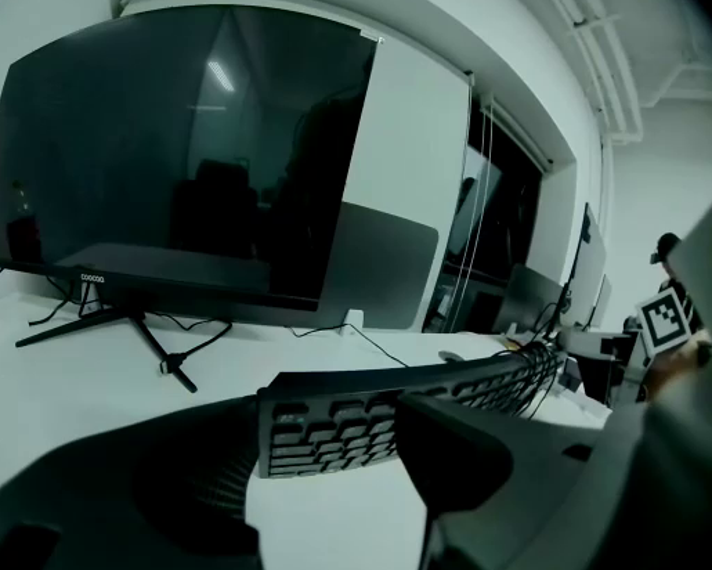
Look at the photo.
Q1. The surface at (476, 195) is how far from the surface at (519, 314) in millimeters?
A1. 588

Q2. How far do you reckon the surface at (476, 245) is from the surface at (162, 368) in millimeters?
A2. 1219

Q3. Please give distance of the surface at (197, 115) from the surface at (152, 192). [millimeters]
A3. 98

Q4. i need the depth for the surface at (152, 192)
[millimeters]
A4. 156

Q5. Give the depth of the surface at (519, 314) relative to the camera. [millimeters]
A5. 683

